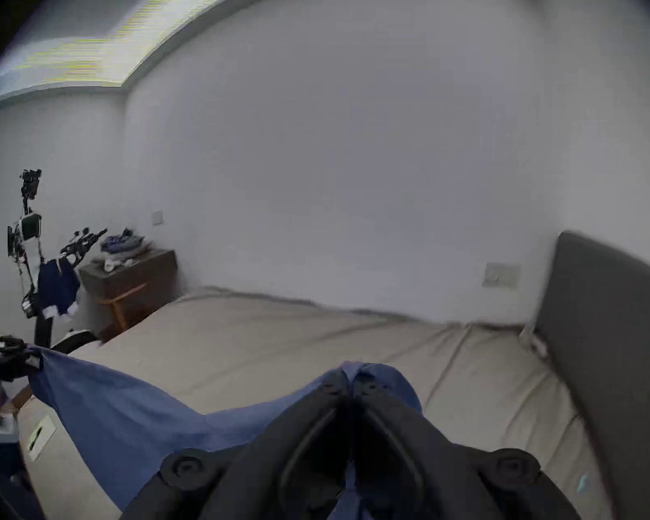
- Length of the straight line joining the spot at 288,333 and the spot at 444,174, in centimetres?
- 90.7cm
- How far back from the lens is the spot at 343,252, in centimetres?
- 105.1cm
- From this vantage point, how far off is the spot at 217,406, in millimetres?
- 548mm
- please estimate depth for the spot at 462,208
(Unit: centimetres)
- 80.7cm
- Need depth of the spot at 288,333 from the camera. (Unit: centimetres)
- 91.7cm
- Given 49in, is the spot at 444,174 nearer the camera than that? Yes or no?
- yes
